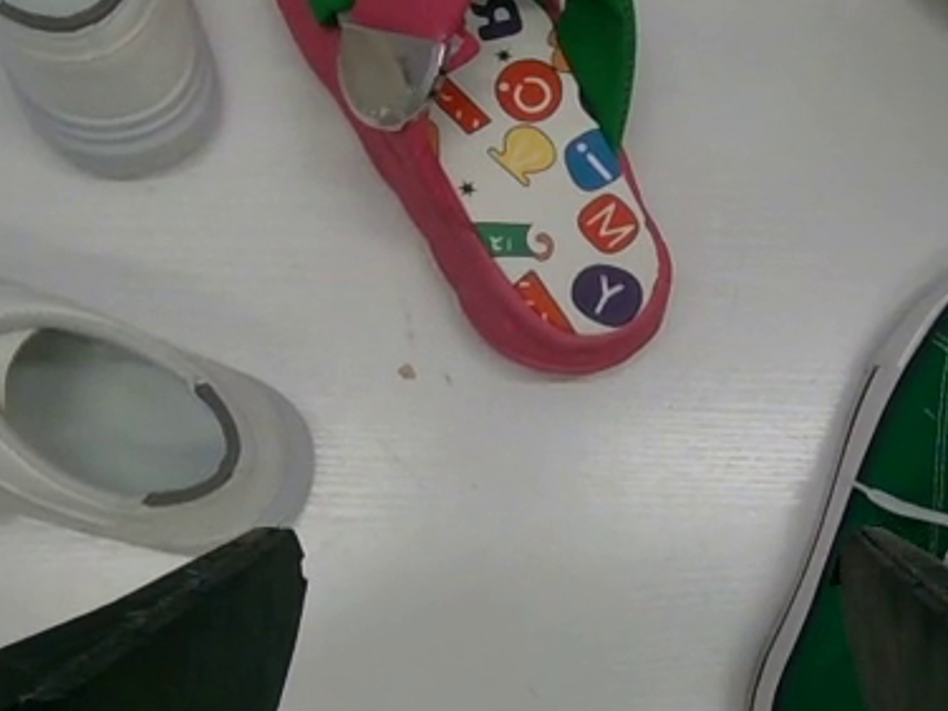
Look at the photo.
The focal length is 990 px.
From the camera's view, which way, right or left, would the gripper need to slide to meet the insole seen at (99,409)?

left

Viewed from the camera, which direction does the flip-flop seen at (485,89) move if it trades places with the insole: right or left?

left

Sweeping a ruler's edge top-to-bottom across the picture, which object does it meet first, the insole or the flip-flop?

the flip-flop

